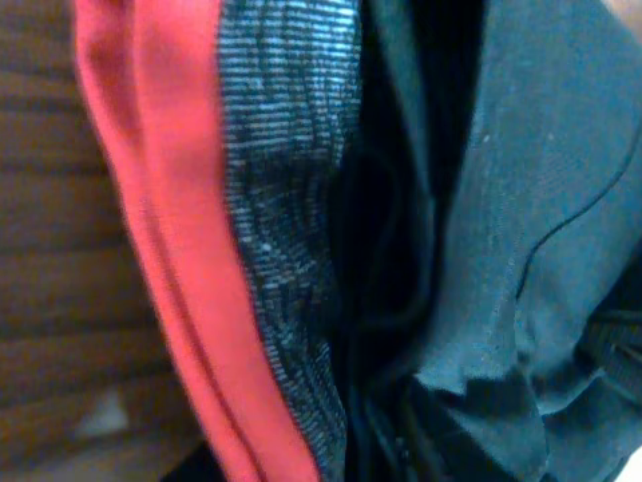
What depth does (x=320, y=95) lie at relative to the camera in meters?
0.081

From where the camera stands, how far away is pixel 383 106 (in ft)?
0.308

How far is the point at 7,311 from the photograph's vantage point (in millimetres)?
66

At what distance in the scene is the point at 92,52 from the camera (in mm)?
64

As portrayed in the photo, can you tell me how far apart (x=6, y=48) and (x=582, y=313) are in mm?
207

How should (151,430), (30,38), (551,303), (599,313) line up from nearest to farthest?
1. (30,38)
2. (151,430)
3. (551,303)
4. (599,313)

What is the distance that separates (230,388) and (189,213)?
0.097 ft

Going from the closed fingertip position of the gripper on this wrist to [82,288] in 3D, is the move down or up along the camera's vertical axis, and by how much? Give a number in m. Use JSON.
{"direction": "up", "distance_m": 0.026}

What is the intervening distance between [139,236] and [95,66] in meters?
0.026

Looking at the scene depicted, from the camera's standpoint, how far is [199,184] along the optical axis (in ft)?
0.224

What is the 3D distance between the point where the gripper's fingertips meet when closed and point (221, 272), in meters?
0.042

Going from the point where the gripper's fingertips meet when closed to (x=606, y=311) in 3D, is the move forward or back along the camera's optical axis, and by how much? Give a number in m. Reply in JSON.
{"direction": "forward", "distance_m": 0.091}

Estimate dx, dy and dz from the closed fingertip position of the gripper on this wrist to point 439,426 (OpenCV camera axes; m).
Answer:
(0.016, -0.005, -0.028)

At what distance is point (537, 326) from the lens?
0.163 metres

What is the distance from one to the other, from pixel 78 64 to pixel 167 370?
5.4 centimetres

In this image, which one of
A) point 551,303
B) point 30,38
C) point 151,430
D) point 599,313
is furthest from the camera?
point 599,313

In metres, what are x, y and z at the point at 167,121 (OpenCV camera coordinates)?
(-0.023, -0.018, 0.065)

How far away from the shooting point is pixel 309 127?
0.080 meters

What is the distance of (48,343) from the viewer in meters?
0.070

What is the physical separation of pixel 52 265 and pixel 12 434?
27 millimetres

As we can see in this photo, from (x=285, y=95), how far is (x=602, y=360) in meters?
0.185

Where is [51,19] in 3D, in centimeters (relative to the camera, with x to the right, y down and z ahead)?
(-3.9, -3.2, 6.3)

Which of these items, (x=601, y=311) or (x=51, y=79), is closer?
(x=51, y=79)

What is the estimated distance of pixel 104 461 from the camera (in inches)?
3.08

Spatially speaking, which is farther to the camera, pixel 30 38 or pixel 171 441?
pixel 171 441

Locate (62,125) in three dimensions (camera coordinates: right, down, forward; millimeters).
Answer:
(-39, -17, 66)

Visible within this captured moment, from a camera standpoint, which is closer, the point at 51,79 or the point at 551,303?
the point at 51,79
